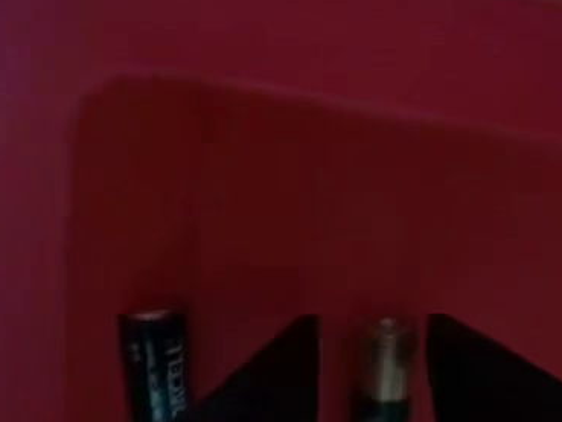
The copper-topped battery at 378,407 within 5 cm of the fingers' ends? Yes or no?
Yes
